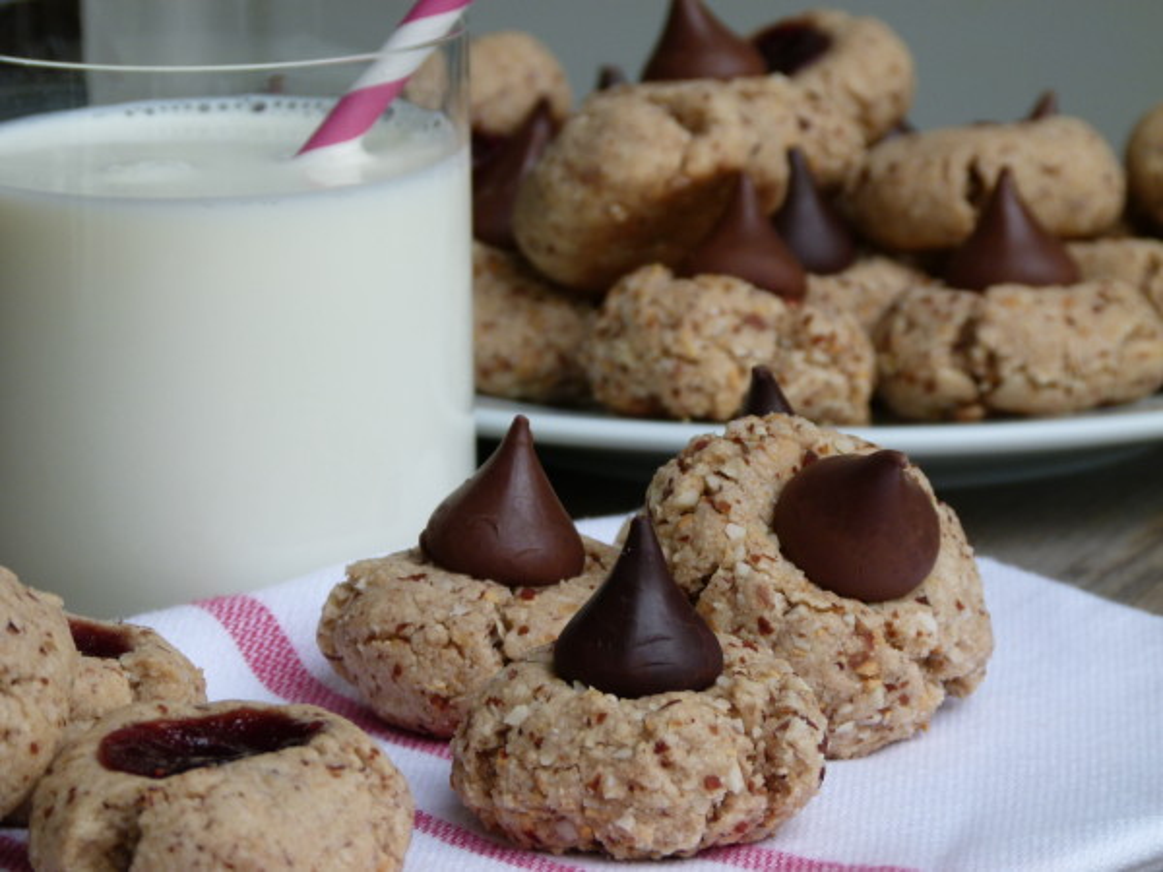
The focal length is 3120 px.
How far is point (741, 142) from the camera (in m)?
0.558
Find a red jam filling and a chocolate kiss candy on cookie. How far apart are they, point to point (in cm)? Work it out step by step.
Red jam filling: at (202, 741), depth ≈ 38.5 cm
Chocolate kiss candy on cookie: at (638, 630), depth ≈ 39.7 cm
Gap across the image ≈ 5.6 cm
Depth gap = 39.7 − 38.5 = 1.2 cm
Distance = √(gap across the image² + depth gap²) = √(5.6² + 1.2²) = 5.7 cm
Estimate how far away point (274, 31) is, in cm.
52.3
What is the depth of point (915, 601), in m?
0.433
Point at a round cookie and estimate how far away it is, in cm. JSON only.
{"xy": [638, 760], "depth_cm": 39.0}
